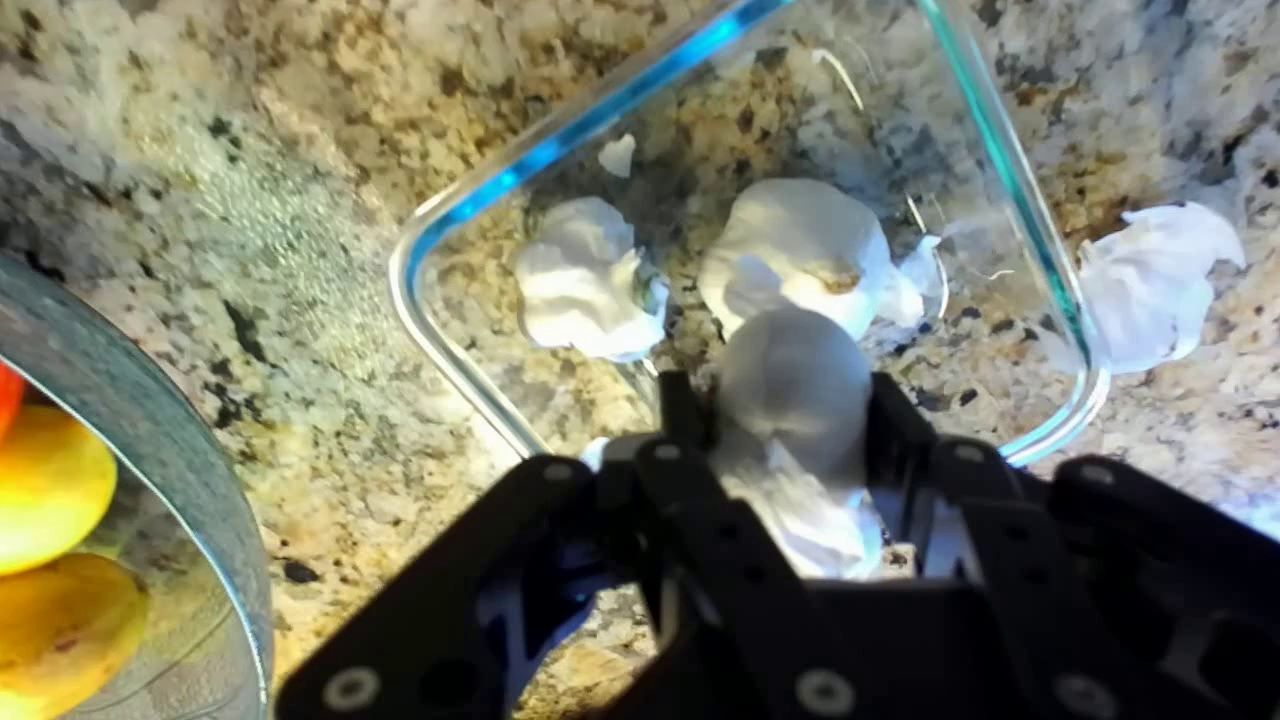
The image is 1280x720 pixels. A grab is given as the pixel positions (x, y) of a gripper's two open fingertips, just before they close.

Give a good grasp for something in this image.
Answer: [[489, 238], [700, 283]]

